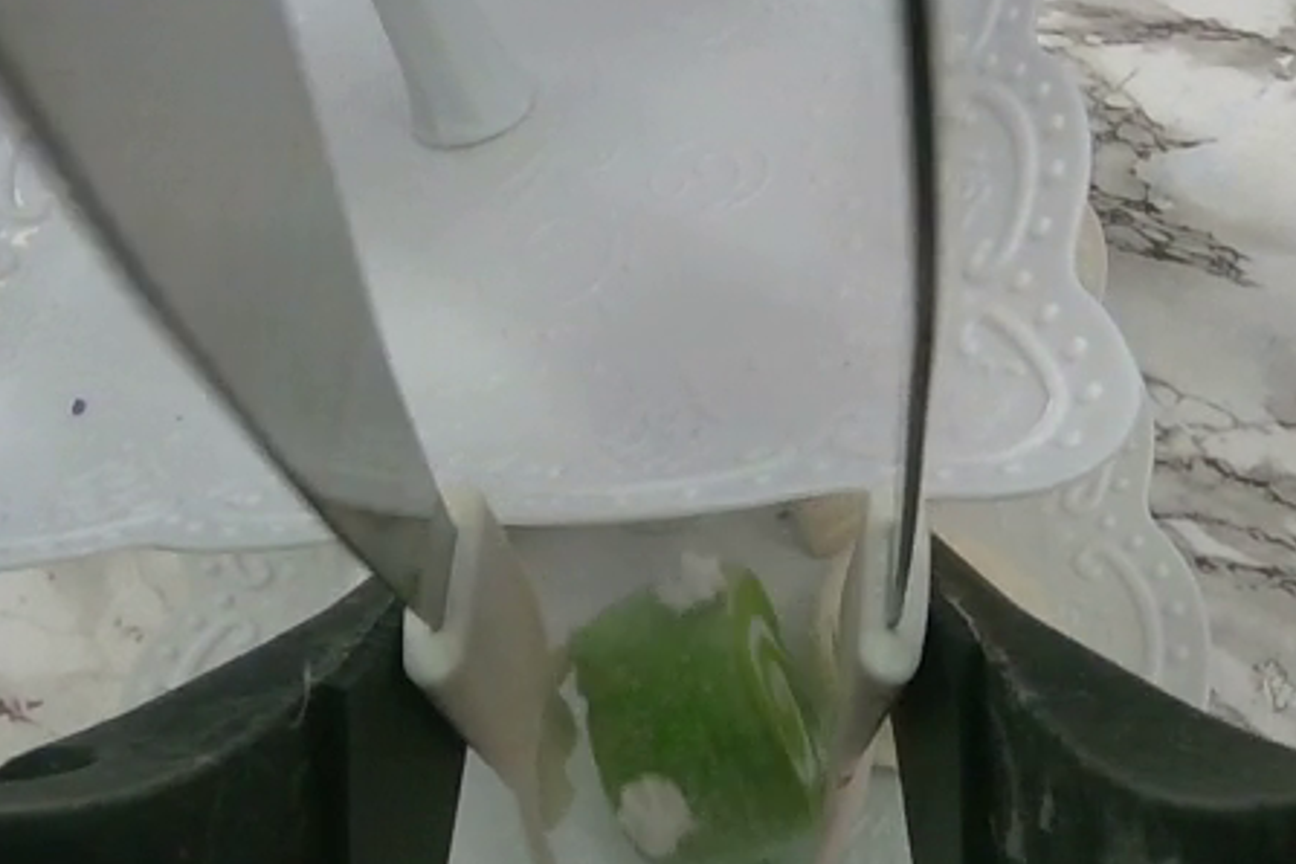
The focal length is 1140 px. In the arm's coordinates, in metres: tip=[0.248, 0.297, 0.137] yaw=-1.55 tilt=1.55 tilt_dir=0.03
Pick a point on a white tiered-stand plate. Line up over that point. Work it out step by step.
White tiered-stand plate: at (642, 300)
Going straight down, the gripper lands at: (801, 836)
Offset right in the image ≈ -0.003 m
Offset up in the image ≈ 0.029 m
Image right, in the arm's axes = (cos(yaw), sin(yaw)) = (cos(-1.55), sin(-1.55)) = (0.021, -1.000)
Image up, in the arm's axes = (-sin(yaw), cos(yaw)) = (1.000, 0.021)
Move = offset right · image right + offset up · image up = -0.003 · (0.021, -1.000) + 0.029 · (1.000, 0.021) = (0.029, 0.004) m
Goal = tip + move = (0.248, 0.297) + (0.029, 0.004) = (0.277, 0.301) m
Distance to move = √(0.029² + 0.004²) = 0.029 m
Lined up before moving (within 0.02 m)? 0.029 ≥ 0.02, so no
